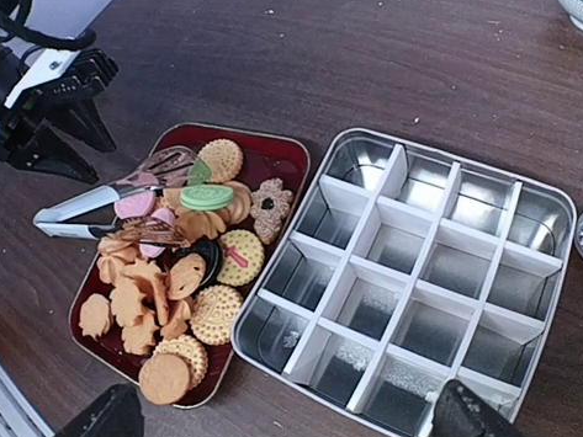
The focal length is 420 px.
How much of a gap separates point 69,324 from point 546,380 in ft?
1.348

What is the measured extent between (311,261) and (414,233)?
78mm

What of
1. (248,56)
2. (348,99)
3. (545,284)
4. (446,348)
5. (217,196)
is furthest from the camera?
(248,56)

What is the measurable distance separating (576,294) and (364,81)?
27.2cm

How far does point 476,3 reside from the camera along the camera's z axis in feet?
1.309

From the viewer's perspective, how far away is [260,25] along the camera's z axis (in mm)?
473

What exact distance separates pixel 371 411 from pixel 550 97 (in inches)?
12.24

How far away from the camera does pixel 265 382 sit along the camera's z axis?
0.296 metres

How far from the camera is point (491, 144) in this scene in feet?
1.067

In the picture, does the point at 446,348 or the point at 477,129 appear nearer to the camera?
the point at 446,348

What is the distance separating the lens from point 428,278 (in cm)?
29.4

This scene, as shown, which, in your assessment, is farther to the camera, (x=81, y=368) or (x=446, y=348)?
(x=81, y=368)

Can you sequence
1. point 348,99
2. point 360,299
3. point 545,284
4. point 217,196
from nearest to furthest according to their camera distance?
point 545,284, point 360,299, point 217,196, point 348,99

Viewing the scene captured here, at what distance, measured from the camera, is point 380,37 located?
16.20 inches

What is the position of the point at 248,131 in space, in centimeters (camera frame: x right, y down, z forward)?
(-4.2, -8.5, 40.2)

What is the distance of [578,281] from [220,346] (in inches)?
10.89

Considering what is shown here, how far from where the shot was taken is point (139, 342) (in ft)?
1.023

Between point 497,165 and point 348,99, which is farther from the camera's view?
point 348,99

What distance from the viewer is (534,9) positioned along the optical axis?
37.4 centimetres

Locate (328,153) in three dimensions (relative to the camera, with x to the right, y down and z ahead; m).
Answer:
(0.027, -0.047, 0.297)

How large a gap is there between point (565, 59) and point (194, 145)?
390mm

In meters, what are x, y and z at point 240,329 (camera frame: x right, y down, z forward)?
(-0.033, 0.074, 0.270)

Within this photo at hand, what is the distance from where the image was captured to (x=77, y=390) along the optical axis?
32.9cm
